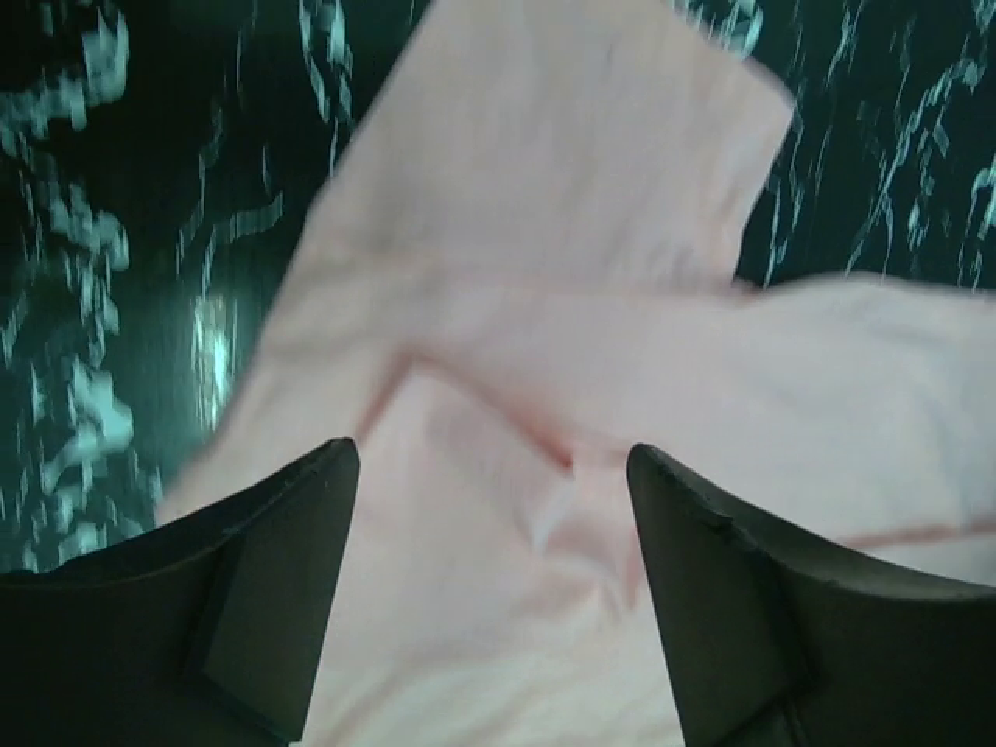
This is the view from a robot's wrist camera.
<question>tcp to the pink cloth at (483,318) along the approach axis, how far
Report lengths in centimetres.</question>
<answer>13.4 cm</answer>
<question>Tell me the sideways offset of the pink cloth at (483,318) relative to the end effector. Report lengths in centimetres.</question>
<answer>Left 0.7 cm</answer>
